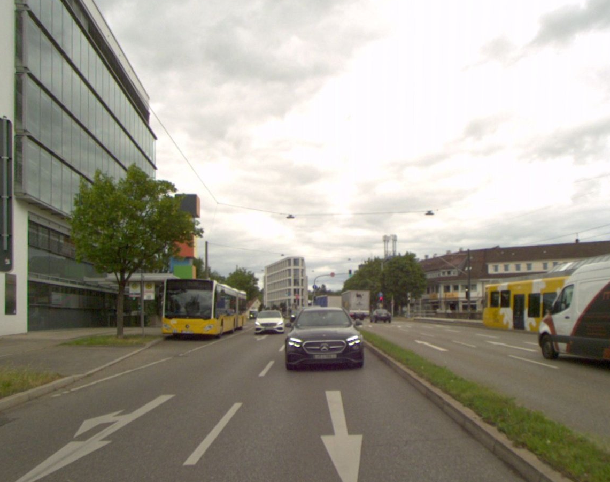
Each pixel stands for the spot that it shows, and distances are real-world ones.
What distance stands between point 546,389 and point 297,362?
17.2 ft

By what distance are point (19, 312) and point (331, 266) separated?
43.1 m

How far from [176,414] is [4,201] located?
5617 mm

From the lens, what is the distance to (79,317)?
3267cm

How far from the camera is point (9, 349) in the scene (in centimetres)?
1806

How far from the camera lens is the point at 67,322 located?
101ft

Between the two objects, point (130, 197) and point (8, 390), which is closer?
point (8, 390)

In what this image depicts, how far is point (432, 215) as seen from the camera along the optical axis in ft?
99.3

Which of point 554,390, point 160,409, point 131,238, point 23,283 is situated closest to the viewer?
point 160,409

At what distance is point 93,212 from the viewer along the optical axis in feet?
65.0

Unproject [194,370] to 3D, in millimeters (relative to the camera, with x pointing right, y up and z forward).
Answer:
(-2944, -3524, 12875)

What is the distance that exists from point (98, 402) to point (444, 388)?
6.20m

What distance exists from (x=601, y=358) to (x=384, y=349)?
19.4 ft

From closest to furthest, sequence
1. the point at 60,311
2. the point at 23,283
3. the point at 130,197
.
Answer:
the point at 130,197 → the point at 23,283 → the point at 60,311

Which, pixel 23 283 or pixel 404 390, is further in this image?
pixel 23 283

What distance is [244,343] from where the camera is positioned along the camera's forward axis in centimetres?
2218

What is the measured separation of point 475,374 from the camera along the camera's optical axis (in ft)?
35.3

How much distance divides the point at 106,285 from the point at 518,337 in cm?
3080

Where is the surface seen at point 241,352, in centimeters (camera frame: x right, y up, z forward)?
(-229, -417, 1777)

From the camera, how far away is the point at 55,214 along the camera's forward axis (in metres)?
29.3

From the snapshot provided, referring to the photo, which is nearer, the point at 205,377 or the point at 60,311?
the point at 205,377

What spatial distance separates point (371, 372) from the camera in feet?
37.2

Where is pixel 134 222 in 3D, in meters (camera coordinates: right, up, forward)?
(-7.30, 0.69, 21.74)
